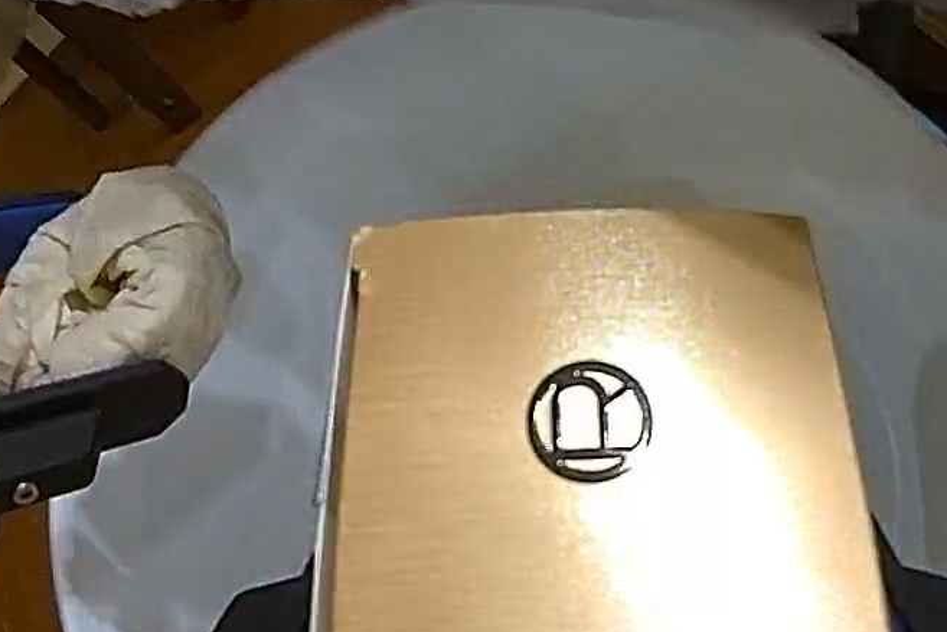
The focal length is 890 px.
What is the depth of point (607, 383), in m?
0.09
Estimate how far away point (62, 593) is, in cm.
20.7
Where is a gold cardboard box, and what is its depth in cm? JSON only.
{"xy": [590, 461], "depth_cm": 8.6}
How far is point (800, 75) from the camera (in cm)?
20.1
